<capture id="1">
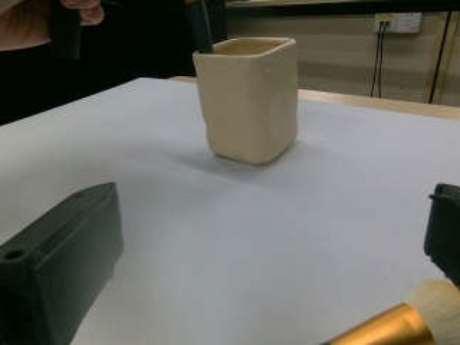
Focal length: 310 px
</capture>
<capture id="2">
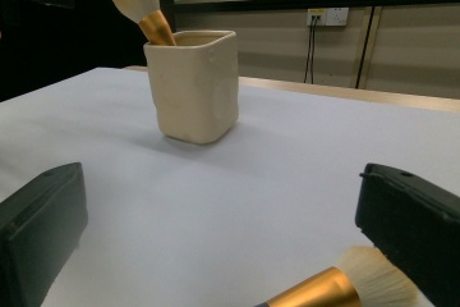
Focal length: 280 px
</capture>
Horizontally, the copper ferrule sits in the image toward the left.
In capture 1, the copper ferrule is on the right.
